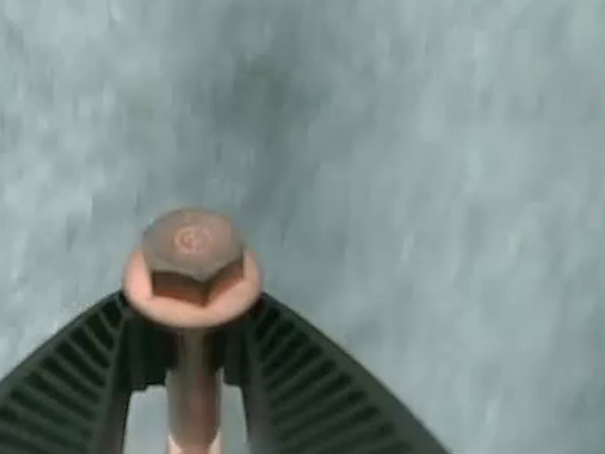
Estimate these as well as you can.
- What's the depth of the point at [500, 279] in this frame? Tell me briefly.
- Depth: 28.0 cm.
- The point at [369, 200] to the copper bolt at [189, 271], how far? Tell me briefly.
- That's roughly 17.0 cm.
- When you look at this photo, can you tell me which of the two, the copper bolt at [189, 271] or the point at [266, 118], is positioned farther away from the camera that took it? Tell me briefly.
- The point at [266, 118], it's more distant.
